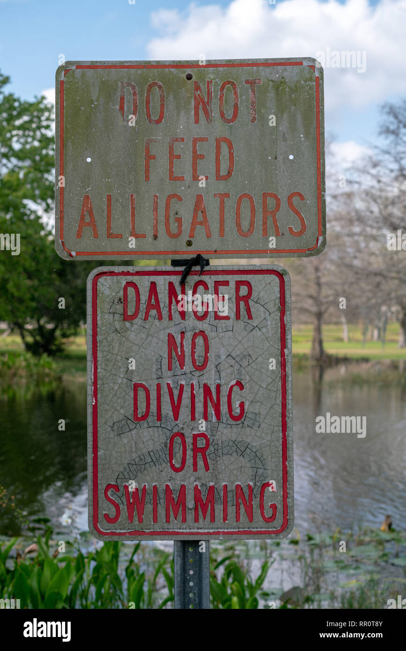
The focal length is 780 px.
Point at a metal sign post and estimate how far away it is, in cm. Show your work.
Location: (192, 574)
Edges: (191, 540), (192, 607)
Size in pixels = √((192 - 191)² + (607 - 540)²) = 67 px
Physical size ≈ 15.0 cm
Depth = focal length · physical size / size in pixels = 780 · 15.0 / 67 = 174.6 cm
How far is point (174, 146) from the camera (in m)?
1.748
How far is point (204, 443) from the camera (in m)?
1.715
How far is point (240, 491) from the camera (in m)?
1.713
